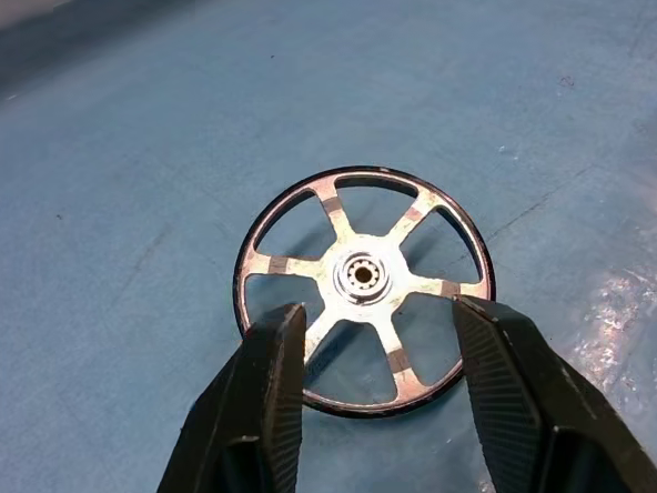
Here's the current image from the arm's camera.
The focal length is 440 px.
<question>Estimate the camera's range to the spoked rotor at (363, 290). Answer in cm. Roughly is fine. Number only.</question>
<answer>14</answer>
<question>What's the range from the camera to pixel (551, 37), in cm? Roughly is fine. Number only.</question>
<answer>27</answer>
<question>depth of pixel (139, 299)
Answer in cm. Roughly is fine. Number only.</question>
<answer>18</answer>
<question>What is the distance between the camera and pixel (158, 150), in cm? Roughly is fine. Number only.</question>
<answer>25</answer>
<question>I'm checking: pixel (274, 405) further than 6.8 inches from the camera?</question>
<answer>No</answer>
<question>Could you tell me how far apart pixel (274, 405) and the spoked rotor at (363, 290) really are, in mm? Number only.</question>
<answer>74</answer>
